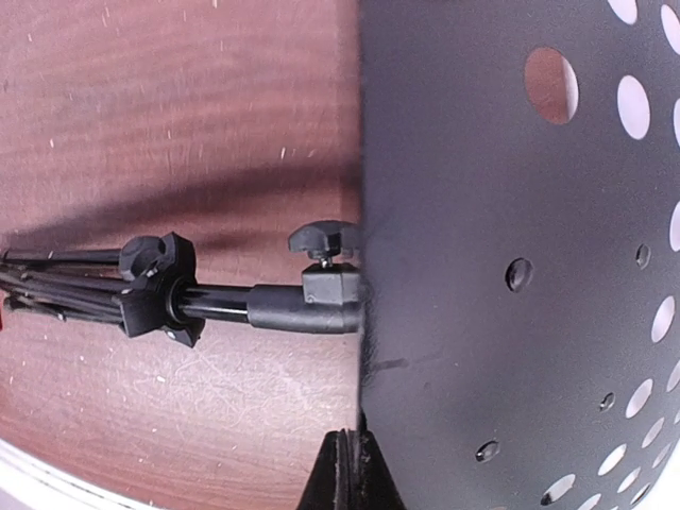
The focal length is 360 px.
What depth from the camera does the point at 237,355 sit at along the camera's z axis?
29.0cm

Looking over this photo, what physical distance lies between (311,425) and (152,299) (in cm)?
19.0

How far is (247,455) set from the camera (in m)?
0.298

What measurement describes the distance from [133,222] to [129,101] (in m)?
0.117

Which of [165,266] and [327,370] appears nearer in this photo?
[165,266]

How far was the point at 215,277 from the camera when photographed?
0.286m

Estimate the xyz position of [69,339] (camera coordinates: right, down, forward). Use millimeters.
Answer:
(-294, 92, 299)

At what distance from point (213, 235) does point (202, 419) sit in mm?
173

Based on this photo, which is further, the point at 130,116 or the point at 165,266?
the point at 130,116

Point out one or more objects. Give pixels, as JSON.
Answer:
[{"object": "music stand", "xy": [478, 213]}]

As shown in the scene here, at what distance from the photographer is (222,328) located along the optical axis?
289 mm

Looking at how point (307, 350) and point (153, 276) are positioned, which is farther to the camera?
point (307, 350)

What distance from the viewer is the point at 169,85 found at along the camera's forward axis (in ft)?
0.902

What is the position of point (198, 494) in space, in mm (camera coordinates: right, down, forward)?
(-158, 260, 305)

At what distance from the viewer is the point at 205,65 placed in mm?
272

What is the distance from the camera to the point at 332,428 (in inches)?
11.47

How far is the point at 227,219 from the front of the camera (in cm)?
28.2

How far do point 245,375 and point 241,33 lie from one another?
0.984 ft
